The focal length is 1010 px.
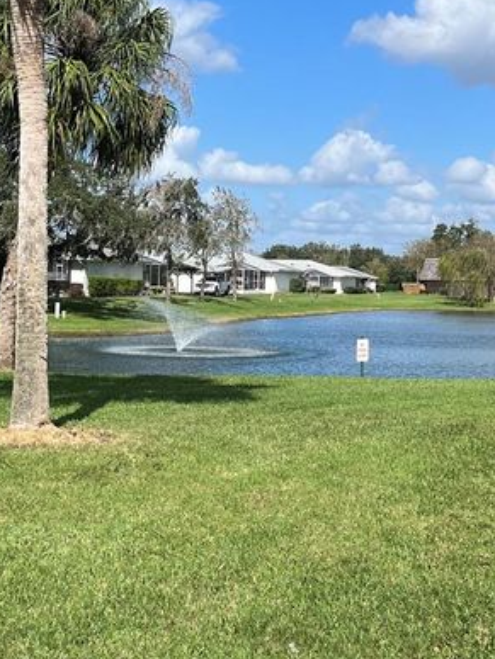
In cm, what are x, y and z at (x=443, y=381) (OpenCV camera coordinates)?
(307, 81, 1604)

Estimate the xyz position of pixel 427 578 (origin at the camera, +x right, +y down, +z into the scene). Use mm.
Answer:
(869, 1200, 4976)

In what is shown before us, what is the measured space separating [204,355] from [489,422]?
18.1 meters

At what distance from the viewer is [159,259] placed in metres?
69.6

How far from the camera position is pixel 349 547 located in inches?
215

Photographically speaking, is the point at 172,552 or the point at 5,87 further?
the point at 5,87

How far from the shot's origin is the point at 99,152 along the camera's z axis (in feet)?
55.5

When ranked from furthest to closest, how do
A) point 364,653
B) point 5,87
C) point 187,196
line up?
point 187,196 → point 5,87 → point 364,653

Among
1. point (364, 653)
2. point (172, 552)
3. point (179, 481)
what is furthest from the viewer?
point (179, 481)

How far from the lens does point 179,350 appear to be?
29668 millimetres

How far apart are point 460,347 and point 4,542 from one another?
93.5ft

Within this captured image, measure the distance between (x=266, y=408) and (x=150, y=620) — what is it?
267 inches

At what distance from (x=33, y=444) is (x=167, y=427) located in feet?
4.99

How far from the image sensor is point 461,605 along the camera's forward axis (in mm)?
4620

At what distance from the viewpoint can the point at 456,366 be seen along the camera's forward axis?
25.0m

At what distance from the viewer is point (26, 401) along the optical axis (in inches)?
344

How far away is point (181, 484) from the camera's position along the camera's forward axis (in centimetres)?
686

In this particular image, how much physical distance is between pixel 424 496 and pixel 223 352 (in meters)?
22.4

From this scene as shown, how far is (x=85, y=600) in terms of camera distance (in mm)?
4612

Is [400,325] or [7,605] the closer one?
[7,605]

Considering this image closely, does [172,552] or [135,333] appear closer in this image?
[172,552]

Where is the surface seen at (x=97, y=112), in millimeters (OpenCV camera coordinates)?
(-2324, -3366, 15540)

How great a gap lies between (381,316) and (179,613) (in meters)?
56.1
